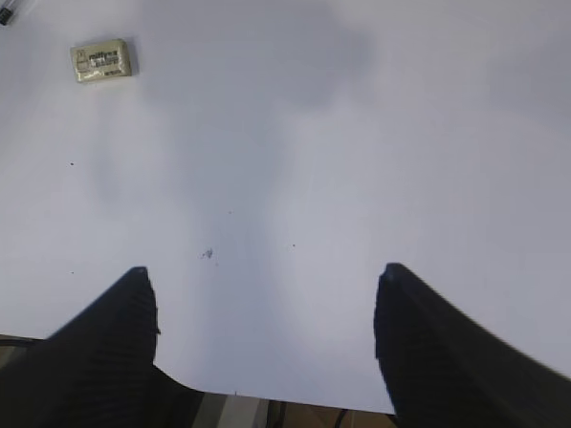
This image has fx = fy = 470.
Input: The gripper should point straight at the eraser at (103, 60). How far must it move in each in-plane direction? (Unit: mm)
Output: Just 93 millimetres left and 21 millimetres up.
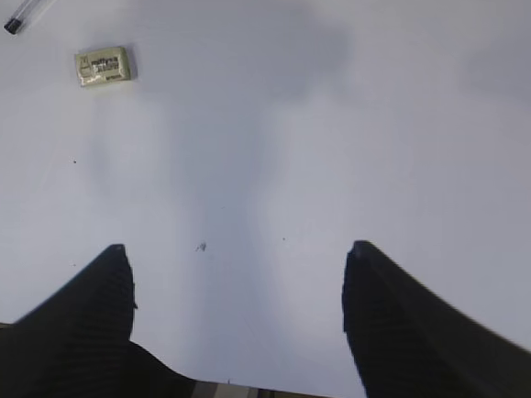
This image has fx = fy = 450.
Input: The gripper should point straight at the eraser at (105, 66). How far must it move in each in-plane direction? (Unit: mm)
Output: Just 81 millimetres left and 8 millimetres up.
